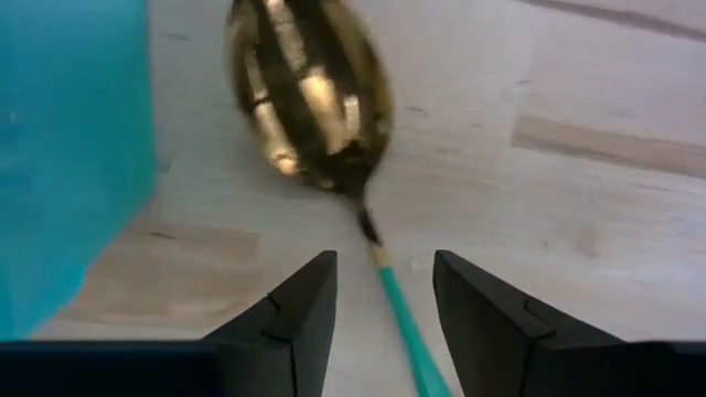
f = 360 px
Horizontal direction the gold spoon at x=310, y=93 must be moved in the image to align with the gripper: right.
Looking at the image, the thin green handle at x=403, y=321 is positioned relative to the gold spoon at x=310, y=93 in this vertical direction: down.
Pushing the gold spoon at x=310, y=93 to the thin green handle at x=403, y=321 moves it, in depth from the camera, farther
